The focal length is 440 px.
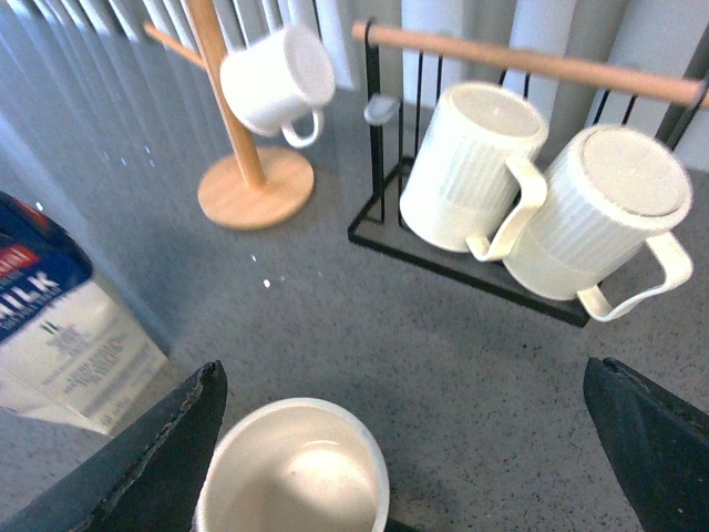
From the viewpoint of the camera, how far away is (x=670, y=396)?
80 millimetres

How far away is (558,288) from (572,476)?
124 millimetres

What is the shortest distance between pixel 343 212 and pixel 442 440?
0.25 meters

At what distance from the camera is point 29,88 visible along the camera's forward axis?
70.7 centimetres

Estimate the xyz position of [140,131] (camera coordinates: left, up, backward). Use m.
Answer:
(0.292, 0.190, -0.595)

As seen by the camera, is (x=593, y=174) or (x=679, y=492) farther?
(x=593, y=174)

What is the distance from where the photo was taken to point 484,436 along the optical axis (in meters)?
0.31

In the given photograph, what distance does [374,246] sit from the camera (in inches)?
16.66

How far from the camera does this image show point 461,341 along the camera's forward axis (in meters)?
0.36

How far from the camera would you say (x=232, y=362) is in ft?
1.18

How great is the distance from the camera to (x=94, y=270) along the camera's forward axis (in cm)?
28.1

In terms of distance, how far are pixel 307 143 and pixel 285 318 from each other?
0.16 metres

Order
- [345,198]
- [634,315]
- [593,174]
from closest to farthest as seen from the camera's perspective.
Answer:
[593,174]
[634,315]
[345,198]

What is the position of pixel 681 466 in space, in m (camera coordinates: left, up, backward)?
(-0.054, -0.032, -0.073)

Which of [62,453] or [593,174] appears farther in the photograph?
[62,453]

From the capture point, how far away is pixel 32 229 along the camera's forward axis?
24.4 cm

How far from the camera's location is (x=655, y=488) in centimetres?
7.9

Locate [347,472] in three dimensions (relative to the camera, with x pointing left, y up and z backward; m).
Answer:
(0.005, -0.131, -0.285)

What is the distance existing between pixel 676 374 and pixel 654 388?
0.31 metres

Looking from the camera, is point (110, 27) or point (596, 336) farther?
point (110, 27)

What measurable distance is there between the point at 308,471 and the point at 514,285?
225 millimetres

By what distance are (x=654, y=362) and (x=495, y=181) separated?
0.20 metres

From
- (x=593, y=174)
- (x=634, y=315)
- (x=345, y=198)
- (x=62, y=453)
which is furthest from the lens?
(x=345, y=198)
